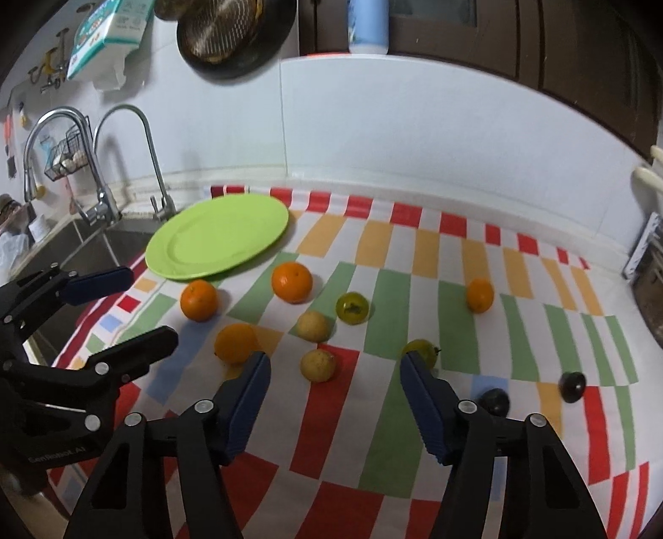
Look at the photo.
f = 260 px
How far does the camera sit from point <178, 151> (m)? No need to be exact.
approximately 0.44 m

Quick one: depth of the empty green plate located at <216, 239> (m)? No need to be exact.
approximately 0.35 m

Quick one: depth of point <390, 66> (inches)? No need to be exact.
approximately 11 in

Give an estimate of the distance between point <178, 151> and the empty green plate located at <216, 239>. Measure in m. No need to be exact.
approximately 0.28 m

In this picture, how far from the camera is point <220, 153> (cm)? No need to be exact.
approximately 43 cm

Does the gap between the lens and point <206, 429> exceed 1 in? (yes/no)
yes

